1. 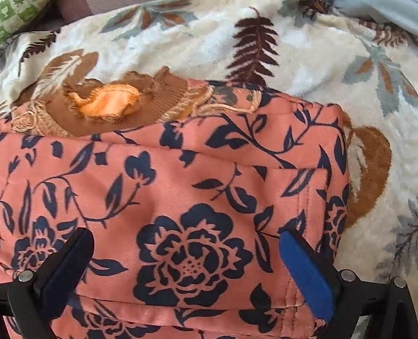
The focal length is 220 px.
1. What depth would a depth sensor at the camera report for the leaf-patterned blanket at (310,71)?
0.208 meters
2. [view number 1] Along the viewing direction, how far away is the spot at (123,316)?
0.110 meters
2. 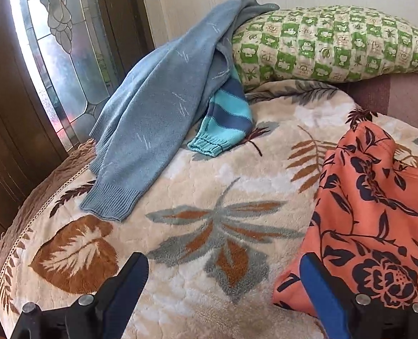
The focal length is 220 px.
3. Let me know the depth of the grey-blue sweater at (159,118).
0.391 meters
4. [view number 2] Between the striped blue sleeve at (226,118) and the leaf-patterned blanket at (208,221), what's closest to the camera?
the leaf-patterned blanket
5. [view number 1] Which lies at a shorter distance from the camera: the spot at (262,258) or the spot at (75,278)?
the spot at (75,278)
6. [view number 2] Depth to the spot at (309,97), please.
0.413 meters
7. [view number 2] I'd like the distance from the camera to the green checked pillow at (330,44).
0.341 meters
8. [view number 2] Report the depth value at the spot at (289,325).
0.137 meters
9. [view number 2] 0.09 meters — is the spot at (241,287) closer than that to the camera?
no
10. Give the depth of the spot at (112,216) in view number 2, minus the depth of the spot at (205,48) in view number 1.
0.046 meters
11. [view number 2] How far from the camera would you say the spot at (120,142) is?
0.369 meters
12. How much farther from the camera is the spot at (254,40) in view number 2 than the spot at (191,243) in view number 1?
0.253 meters
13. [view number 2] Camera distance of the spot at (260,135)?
0.348 meters
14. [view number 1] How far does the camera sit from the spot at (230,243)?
0.136 meters
